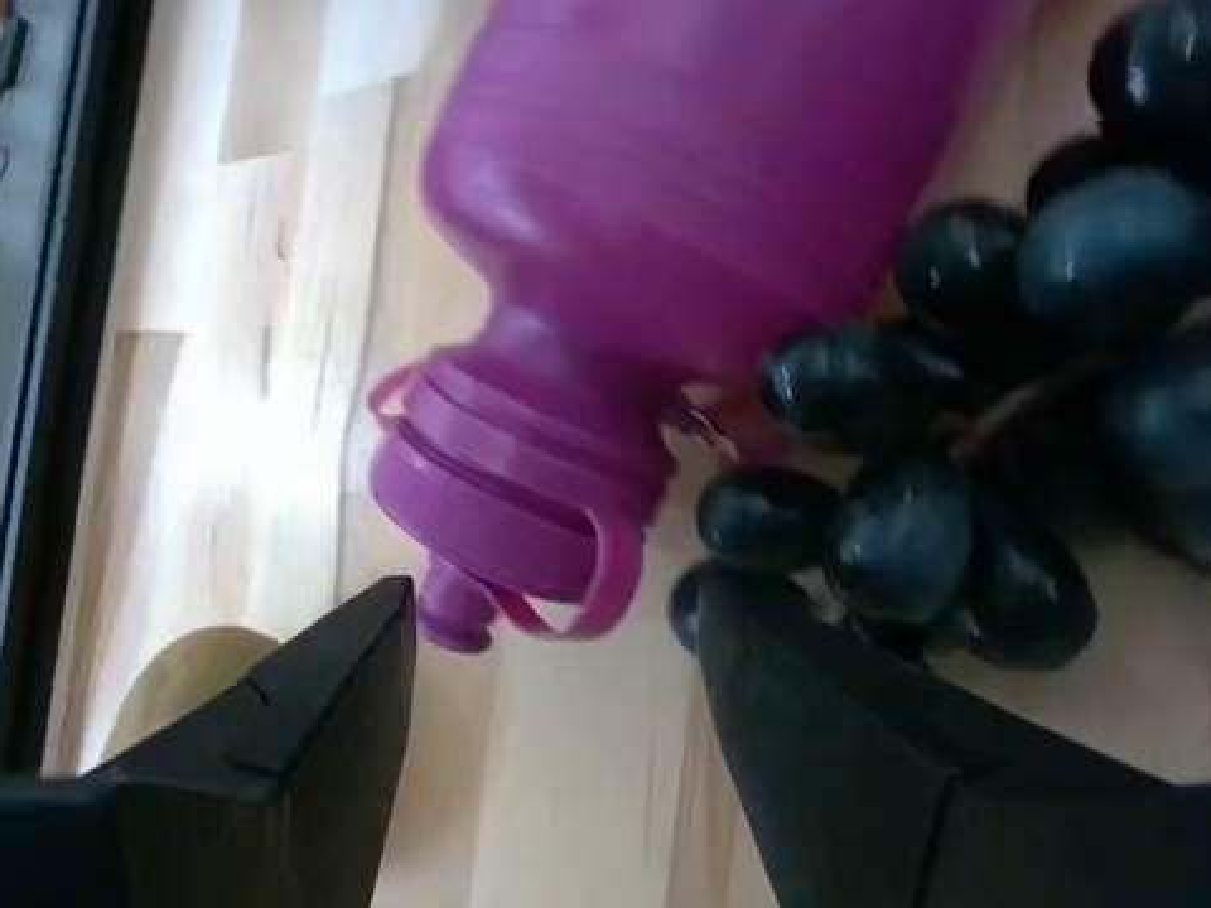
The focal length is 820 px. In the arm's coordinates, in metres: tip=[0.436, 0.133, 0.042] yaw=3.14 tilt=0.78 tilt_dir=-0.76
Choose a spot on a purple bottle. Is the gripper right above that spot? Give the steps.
Purple bottle: at (682, 278)
Going straight down, the gripper lands at: (593, 602)
Error right in the image ≈ 0.019 m
Error up in the image ≈ 0.040 m
Image right, in the arm's axes = (cos(yaw), sin(yaw)) = (cos(3.14), sin(3.14)) = (-1.000, 0.002)
Image up, in the arm's axes = (-sin(yaw), cos(yaw)) = (-0.002, -1.000)
Move = error right × image right + error up × image up = 0.019 × (-1.000, 0.002) + 0.040 × (-0.002, -1.000) = (-0.019, -0.040) m
Goal = tip + move = (0.436, 0.133) + (-0.019, -0.040) = (0.417, 0.093) m
Length of the move = √((-0.019)² + (-0.040)²) = 0.044 m
Lined up (within 0.02 m)? 0.044 ≥ 0.02, so no
